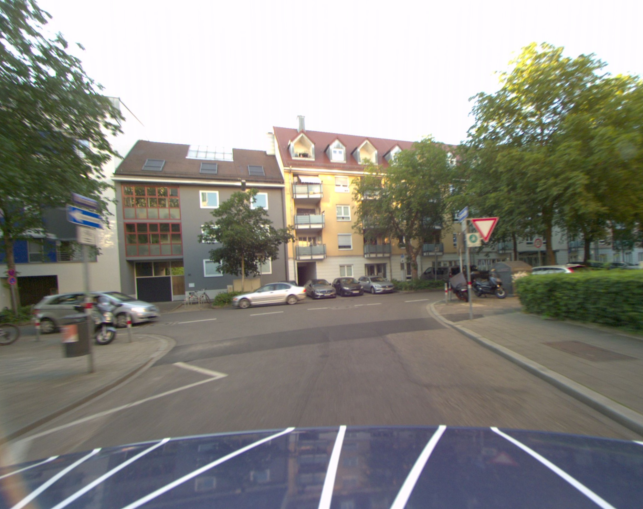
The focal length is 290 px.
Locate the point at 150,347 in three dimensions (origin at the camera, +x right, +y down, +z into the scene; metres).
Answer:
(-5.01, 2.74, 8.90)

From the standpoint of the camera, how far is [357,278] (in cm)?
2899

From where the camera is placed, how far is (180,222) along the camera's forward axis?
83.9ft

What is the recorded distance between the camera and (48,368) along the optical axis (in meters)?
6.97

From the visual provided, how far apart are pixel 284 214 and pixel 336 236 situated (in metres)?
5.20

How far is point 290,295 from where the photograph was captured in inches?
702

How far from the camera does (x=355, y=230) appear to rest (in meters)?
29.3

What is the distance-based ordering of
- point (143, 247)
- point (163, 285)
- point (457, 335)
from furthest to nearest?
point (163, 285) → point (143, 247) → point (457, 335)

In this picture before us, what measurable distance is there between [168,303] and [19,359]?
651 inches

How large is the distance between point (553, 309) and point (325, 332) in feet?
19.9

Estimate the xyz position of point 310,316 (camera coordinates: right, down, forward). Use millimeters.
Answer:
(-409, 2632, 12349)

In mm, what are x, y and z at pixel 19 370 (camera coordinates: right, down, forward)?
(-6740, 2619, 6962)

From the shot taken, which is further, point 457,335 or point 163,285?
point 163,285

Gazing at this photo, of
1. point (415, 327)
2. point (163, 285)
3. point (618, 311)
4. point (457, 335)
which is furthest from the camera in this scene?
point (163, 285)

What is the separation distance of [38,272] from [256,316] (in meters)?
19.6

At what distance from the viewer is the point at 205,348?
792 cm

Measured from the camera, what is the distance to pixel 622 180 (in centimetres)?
1202

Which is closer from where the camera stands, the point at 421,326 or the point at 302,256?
the point at 421,326

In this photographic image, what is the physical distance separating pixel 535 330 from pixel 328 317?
7.03 metres

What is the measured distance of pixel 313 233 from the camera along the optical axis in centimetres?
2990

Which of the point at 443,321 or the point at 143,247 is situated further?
the point at 143,247

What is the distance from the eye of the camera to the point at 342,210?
96.2 feet

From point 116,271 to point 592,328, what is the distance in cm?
2836
